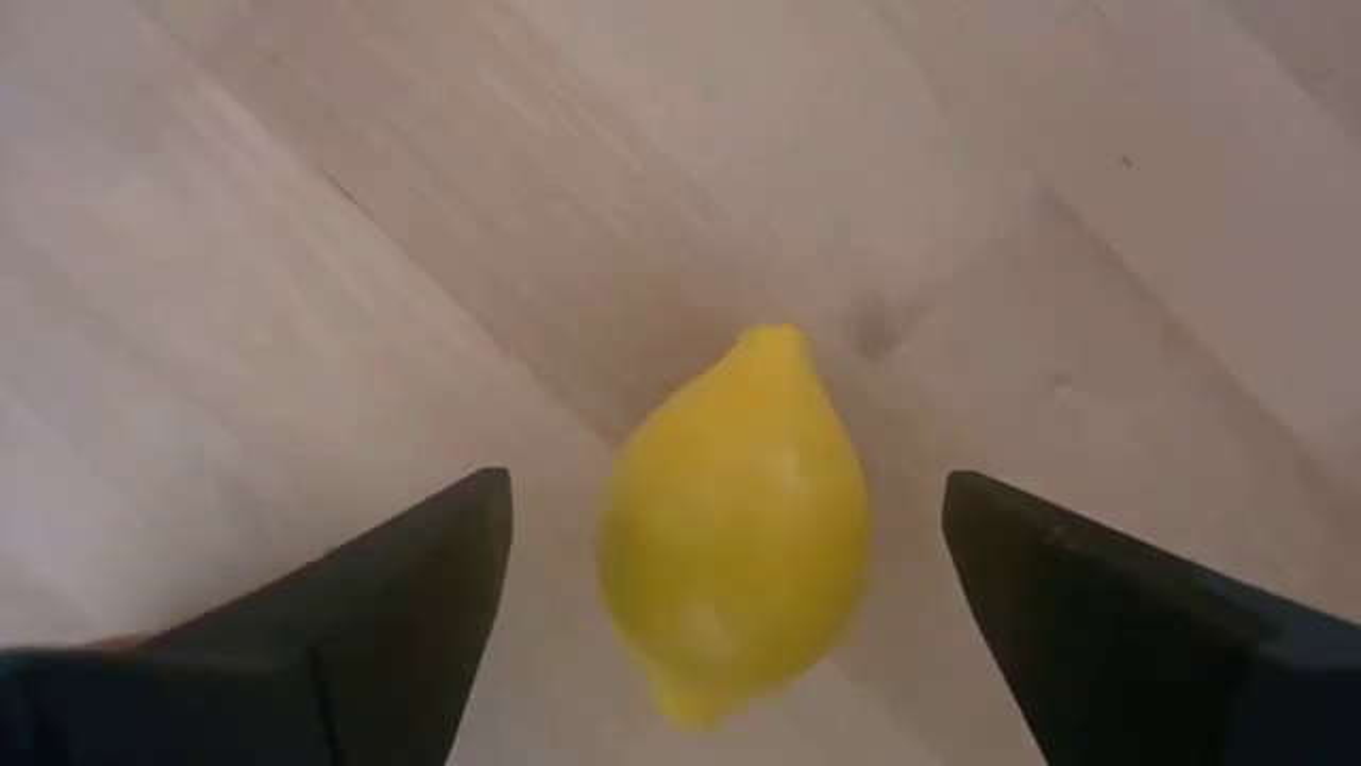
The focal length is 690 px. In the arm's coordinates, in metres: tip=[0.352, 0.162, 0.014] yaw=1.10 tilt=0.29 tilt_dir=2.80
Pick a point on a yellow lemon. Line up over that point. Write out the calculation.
Yellow lemon: pixel (732, 522)
Where the gripper would land: (744, 494)
Error right in the picture ≈ -0.002 m
Error up in the picture ≈ -0.002 m
Picture right, in the arm's axes = (cos(yaw), sin(yaw)) = (cos(1.10), sin(1.10)) = (0.454, 0.891)
Picture up, in the arm's axes = (-sin(yaw), cos(yaw)) = (-0.891, 0.454)
Move = error right × picture right + error up × picture up = -0.002 × (0.454, 0.891) + (-0.002) × (-0.891, 0.454) = (0.001, -0.003) m
Target = tip + move = (0.352, 0.162) + (0.001, -0.003) = (0.353, 0.159) m
Distance to move = √(0.001² + (-0.003)²) = 0.003 m
Lined up to begin with (within 0.02 m)? 0.003 < 0.02, so yes
